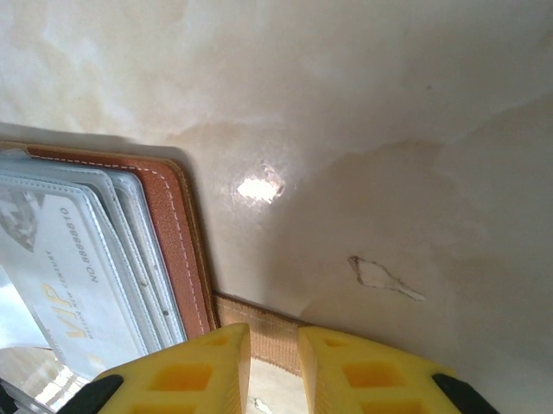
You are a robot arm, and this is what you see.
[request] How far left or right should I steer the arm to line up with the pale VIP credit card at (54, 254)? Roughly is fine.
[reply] 3 inches left.
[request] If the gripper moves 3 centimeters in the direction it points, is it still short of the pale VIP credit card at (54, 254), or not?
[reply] No.
